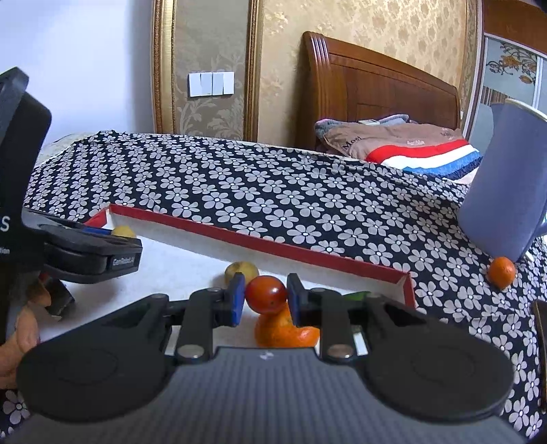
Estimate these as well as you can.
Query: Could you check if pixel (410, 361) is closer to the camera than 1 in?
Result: nope
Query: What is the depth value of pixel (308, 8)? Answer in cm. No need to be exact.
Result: about 85 cm
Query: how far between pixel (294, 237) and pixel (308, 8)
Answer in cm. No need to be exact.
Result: about 114 cm
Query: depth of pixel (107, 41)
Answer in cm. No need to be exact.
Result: about 62 cm
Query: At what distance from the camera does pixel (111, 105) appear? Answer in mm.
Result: about 774 mm
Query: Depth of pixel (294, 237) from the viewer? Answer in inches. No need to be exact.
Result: about 11 in
